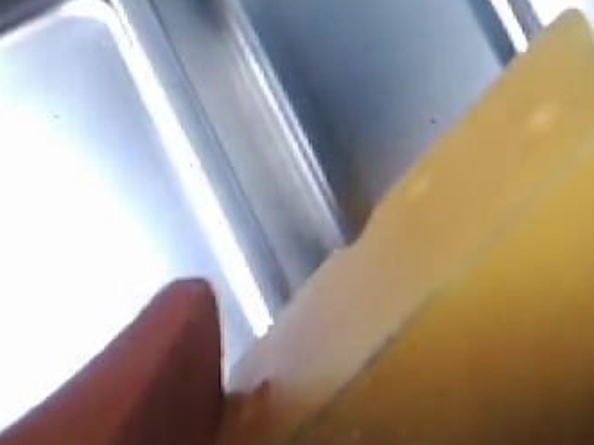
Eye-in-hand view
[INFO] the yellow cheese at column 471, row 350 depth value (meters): 0.095
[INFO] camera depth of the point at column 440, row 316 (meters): 0.094
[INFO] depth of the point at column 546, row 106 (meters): 0.101
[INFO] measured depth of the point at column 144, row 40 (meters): 0.170
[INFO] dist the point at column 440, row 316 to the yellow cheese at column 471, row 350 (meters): 0.005
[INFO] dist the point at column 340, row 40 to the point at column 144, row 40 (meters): 0.061
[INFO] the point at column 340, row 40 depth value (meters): 0.215
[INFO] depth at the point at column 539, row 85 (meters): 0.107
